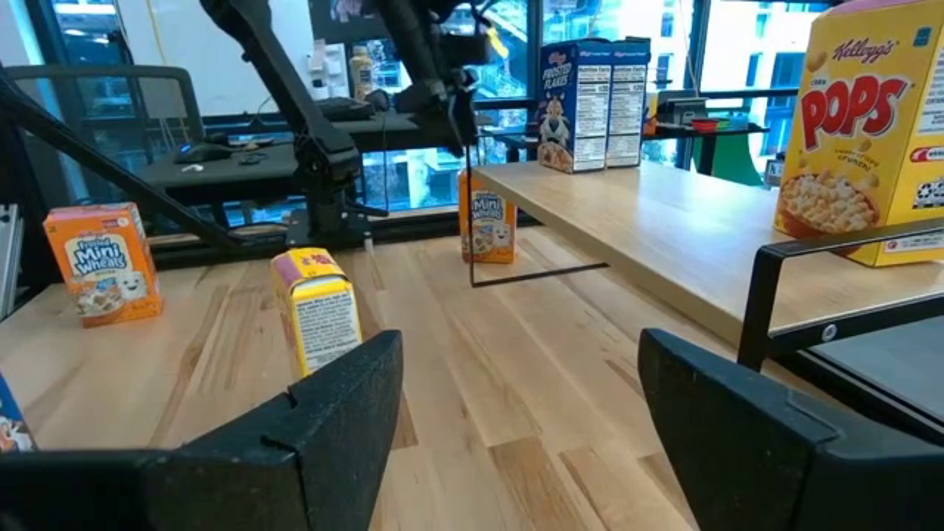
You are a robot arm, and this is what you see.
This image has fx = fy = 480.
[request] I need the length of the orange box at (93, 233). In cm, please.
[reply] 12.6 cm
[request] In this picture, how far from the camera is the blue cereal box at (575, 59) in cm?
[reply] 44.2 cm
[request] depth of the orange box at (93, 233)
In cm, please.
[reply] 48.3 cm
